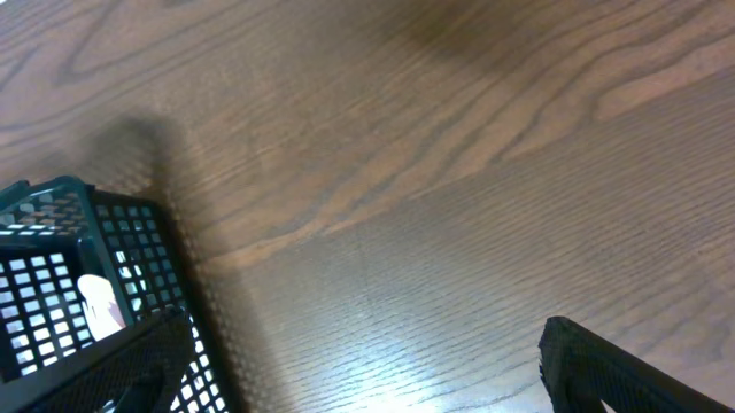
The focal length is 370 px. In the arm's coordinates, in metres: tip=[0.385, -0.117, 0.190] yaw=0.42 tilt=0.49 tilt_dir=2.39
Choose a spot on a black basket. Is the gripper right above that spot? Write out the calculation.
Black basket: at (77, 230)
Spot straight below the gripper: (418, 256)
Gap right in the picture ≈ -0.303 m
Gap up in the picture ≈ 0.018 m
Picture right, in the arm's axes = (cos(yaw), sin(yaw)) = (cos(0.42), sin(0.42)) = (0.913, 0.408)
Picture up, in the arm's axes = (-sin(yaw), cos(yaw)) = (-0.408, 0.913)
Move = gap right · picture right + gap up · picture up = -0.303 · (0.913, 0.408) + 0.018 · (-0.408, 0.913) = (-0.284, -0.107) m
New position = tip + move = (0.385, -0.117) + (-0.284, -0.107) = (0.101, -0.224) m
Distance to move = √((-0.284)² + (-0.107)²) = 0.303 m
Lined up (within 0.02 m)? 0.303 ≥ 0.02, so no
